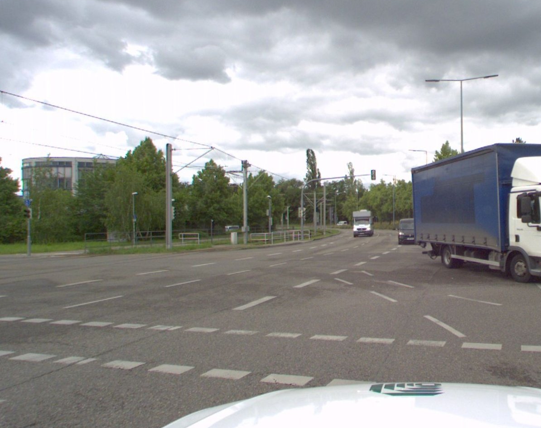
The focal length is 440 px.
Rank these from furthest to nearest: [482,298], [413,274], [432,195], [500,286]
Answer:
[432,195], [413,274], [500,286], [482,298]

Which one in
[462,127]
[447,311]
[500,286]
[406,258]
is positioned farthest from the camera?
[462,127]

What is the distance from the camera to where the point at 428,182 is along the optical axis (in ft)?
49.2

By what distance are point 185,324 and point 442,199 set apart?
9.48 m

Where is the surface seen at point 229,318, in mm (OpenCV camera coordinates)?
(-596, 1755, 8013)

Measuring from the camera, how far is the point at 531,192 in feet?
30.6

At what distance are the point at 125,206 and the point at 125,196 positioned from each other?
1026 millimetres

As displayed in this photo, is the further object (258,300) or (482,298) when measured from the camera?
(258,300)

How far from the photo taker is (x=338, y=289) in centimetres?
1052

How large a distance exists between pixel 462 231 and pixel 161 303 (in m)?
8.39

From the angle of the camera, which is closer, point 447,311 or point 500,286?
point 447,311

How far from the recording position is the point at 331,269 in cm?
1641

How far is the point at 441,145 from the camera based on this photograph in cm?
4699

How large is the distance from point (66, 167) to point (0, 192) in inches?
651

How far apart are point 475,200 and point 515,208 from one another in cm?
220

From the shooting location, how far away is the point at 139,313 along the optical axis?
9218 millimetres

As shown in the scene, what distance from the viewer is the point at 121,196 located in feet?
162

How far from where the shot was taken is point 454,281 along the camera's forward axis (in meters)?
10.7

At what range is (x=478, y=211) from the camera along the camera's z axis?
11428mm

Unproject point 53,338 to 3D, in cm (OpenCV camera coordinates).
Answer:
(-294, 178, 756)

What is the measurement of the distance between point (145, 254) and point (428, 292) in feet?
84.6

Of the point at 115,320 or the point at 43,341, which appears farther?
the point at 115,320

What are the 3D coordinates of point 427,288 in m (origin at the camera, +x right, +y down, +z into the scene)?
(3.69, 1.75, 9.84)
